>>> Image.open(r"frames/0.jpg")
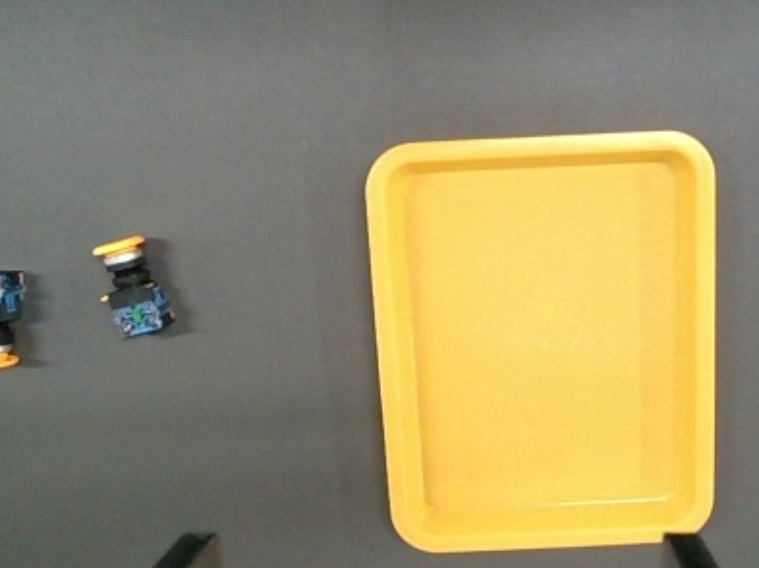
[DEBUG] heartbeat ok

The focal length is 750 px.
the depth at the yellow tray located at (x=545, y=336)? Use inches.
Somewhere near 24.2 inches.
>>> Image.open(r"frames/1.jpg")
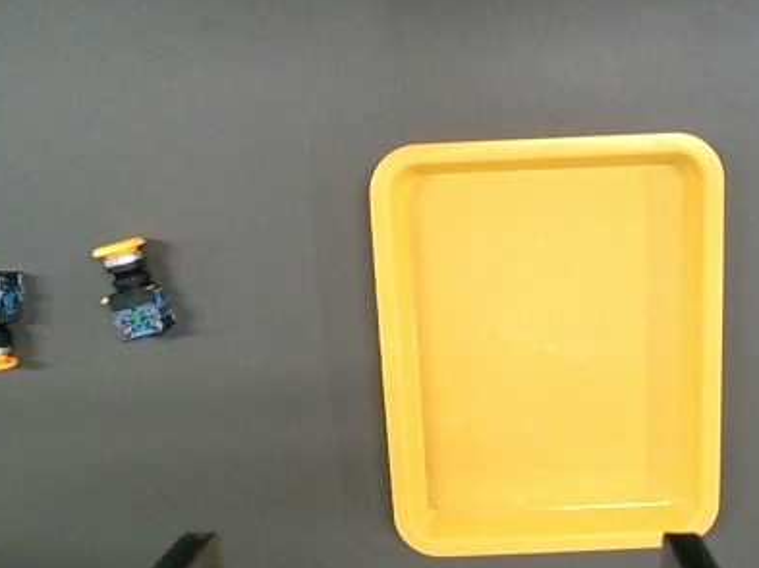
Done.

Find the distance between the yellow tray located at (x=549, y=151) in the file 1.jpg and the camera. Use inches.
Estimated at 21.9 inches.
